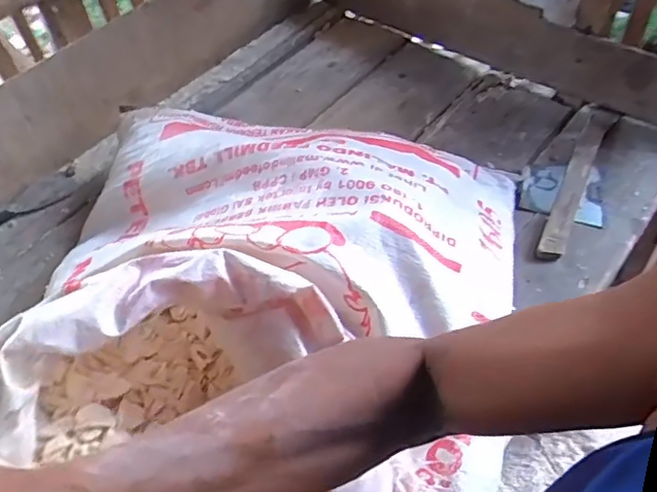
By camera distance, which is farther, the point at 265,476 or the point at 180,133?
the point at 180,133

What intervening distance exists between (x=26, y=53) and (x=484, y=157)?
2.345ft

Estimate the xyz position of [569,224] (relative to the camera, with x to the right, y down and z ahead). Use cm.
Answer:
(29.8, -2.6, 73.2)

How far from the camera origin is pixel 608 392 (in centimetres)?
28.1

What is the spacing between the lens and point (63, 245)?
0.861m

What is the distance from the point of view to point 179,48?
103.8 cm

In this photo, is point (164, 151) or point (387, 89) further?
point (387, 89)

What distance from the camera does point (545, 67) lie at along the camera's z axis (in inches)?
35.63

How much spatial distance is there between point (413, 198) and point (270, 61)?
548 millimetres

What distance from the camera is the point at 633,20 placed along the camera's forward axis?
2.876 ft

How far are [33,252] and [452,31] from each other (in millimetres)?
744

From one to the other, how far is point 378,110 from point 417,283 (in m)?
0.484

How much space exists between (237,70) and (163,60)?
0.421 feet

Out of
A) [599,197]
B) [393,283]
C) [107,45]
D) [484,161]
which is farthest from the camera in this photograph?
[107,45]

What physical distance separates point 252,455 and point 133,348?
1.430ft

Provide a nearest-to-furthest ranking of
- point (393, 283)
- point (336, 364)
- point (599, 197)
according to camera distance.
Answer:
point (336, 364) < point (393, 283) < point (599, 197)

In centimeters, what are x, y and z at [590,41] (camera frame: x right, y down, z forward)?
(36.5, -28.5, 82.6)

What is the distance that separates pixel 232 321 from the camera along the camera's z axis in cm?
56.0

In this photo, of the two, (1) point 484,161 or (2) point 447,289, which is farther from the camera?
(1) point 484,161

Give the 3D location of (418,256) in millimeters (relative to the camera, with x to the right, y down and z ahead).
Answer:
(87, 10, 574)

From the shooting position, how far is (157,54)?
100.7cm

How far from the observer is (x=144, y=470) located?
0.901 ft

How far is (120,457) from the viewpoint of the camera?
0.899ft
